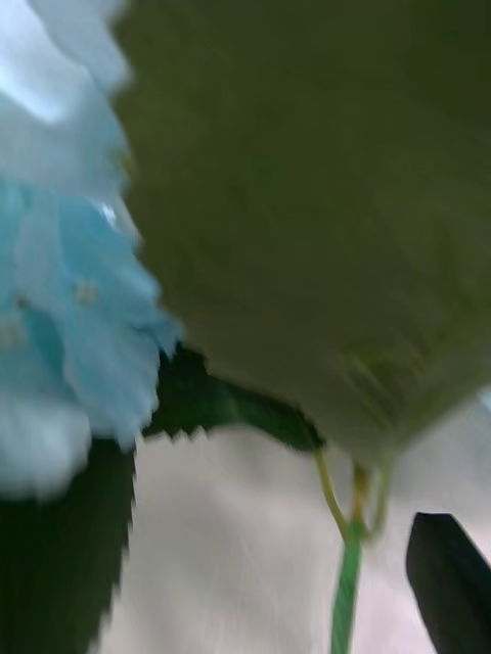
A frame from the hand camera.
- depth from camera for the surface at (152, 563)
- 0.132 metres
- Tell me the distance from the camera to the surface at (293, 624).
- 0.122 metres
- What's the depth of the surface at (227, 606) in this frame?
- 0.127 metres
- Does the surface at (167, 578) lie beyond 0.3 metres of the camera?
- No
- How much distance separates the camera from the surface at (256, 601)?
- 0.125 metres
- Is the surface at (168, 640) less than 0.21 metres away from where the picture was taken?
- Yes
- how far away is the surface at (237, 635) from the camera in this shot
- 0.125 metres
